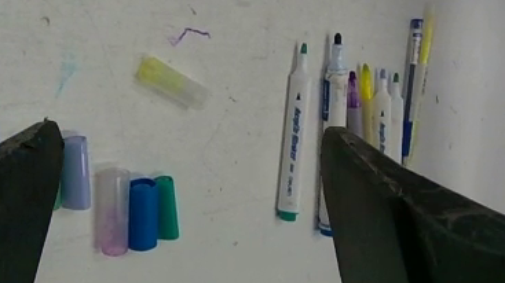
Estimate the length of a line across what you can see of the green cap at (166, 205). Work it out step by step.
Physical size ≈ 3.2 cm
Edge pixels: (164, 176), (169, 239)
Size in the image = sqrt((169 - 164)^2 + (239 - 176)^2) = 63 px
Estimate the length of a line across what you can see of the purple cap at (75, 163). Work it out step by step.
Physical size ≈ 3.2 cm
Edge pixels: (75, 135), (75, 209)
Size in the image = 209 - 135 = 74 px
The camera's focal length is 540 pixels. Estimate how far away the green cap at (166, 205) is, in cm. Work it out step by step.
Depth = focal length * physical size / size in the image = 540 * 3.2 / 63 = 27.4 cm
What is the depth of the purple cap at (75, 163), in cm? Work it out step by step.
Depth = focal length * physical size / size in the image = 540 * 3.2 / 74 = 23.4 cm
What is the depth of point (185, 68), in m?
0.28
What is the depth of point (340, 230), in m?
0.13
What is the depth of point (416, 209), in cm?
8.6
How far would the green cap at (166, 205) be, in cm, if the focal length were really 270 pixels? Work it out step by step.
Depth = focal length * physical size / size in the image = 270 * 3.2 / 63 = 13.7 cm
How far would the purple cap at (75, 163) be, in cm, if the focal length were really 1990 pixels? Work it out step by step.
Depth = focal length * physical size / size in the image = 1990 * 3.2 / 74 = 86.1 cm
